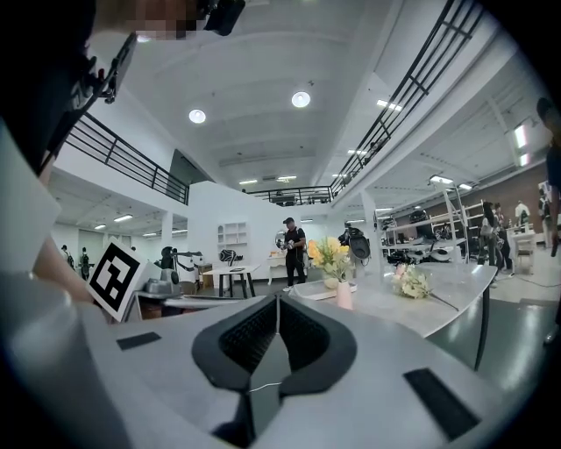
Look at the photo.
Prompt: Does the point at (x=316, y=149) appear closer to the camera than the point at (x=231, y=135) in this picture?
Response: no

Prompt: how far away is the point at (x=365, y=128) from the camera in this shot
Response: approximately 4.05 m

Prompt: Please give distance of the point at (x=164, y=228) from the point at (x=211, y=164).
Response: approximately 4.26 m

